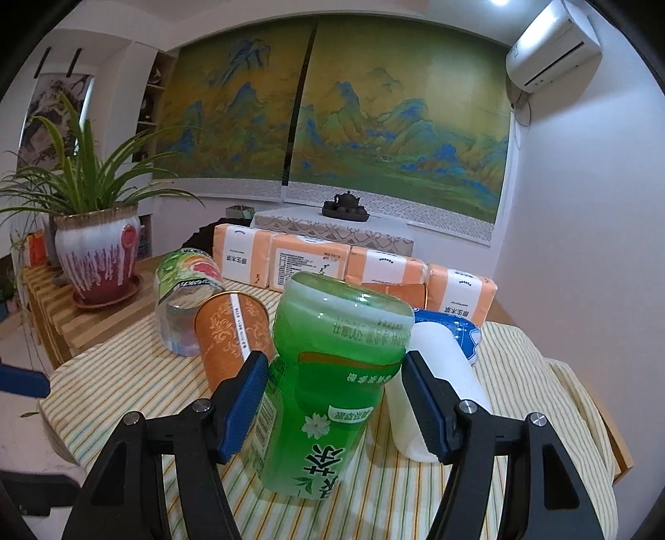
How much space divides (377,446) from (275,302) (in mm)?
246

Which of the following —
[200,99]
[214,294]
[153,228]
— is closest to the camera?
[214,294]

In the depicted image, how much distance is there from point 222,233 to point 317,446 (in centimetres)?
36.8

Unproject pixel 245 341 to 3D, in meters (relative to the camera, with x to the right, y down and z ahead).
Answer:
(-0.062, 0.038, 0.172)

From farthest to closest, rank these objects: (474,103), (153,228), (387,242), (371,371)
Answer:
1. (153,228)
2. (474,103)
3. (387,242)
4. (371,371)

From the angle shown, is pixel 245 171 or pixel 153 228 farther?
pixel 153 228

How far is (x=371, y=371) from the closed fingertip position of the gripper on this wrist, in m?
0.035

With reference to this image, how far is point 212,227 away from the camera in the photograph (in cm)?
146.0

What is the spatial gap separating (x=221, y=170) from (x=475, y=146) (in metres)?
1.892

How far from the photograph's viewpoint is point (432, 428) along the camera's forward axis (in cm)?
7.3

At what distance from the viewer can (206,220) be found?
191.8cm

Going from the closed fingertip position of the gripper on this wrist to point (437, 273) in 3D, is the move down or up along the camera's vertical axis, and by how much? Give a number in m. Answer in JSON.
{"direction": "up", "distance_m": 0.056}

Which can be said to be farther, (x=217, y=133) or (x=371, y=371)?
(x=217, y=133)

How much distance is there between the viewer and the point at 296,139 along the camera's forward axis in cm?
157.2

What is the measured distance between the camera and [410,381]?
0.100 m

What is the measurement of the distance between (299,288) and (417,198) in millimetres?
1676

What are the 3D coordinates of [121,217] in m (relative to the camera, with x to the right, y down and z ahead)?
(-0.298, -0.100, 0.257)

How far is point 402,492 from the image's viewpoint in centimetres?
12.8

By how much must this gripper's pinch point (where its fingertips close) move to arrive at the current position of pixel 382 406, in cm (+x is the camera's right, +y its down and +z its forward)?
(4.2, 6.8, 7.8)

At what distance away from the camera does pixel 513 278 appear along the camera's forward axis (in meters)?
1.301

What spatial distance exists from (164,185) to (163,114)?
0.778 meters

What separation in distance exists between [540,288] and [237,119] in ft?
7.545

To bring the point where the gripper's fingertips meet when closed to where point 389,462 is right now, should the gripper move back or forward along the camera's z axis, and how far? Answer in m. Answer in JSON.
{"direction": "forward", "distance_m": 0.023}

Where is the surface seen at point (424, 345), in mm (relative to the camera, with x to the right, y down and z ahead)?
(70, 44, 183)

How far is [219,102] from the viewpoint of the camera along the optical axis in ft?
5.030

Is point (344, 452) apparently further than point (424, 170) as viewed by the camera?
No

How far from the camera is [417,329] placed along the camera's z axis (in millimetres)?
203
